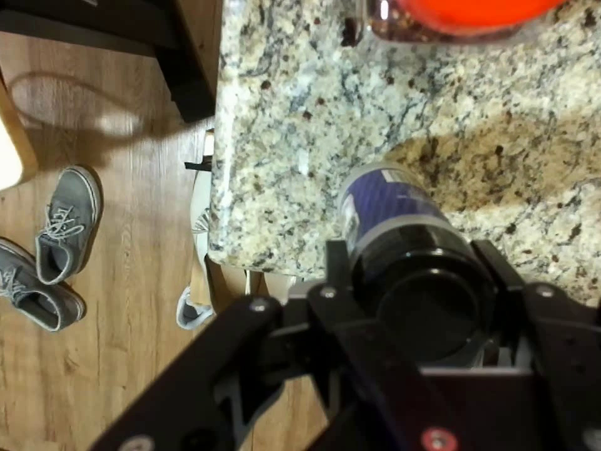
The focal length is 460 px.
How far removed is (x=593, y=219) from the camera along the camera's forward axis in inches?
10.39

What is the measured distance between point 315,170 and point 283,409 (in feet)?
4.033

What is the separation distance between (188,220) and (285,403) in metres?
0.607

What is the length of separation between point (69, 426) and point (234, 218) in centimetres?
144.2

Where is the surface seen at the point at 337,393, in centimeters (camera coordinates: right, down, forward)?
(0.8, 3.8, 10.3)

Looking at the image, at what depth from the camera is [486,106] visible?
0.252 metres

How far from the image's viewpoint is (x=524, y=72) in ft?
0.803

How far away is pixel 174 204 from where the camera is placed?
1183 mm

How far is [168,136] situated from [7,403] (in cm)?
96.7

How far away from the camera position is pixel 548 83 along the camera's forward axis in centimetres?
24.5

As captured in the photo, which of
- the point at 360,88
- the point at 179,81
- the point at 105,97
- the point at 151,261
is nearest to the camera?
the point at 360,88

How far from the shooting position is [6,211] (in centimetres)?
123.2

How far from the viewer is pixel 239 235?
0.284 meters

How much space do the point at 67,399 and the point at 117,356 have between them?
0.226m

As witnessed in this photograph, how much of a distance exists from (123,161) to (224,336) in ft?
3.772

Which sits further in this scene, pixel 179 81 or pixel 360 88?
pixel 179 81

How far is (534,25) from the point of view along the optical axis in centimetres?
23.3

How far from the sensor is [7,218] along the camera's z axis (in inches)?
48.74

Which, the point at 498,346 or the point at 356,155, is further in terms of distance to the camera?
the point at 356,155

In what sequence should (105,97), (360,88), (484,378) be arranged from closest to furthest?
(484,378) < (360,88) < (105,97)

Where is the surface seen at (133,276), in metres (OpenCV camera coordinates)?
(-0.444, 0.136, 1.253)

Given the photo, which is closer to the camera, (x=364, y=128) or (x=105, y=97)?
(x=364, y=128)

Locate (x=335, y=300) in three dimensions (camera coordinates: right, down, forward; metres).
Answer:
(0.009, 0.020, 0.122)
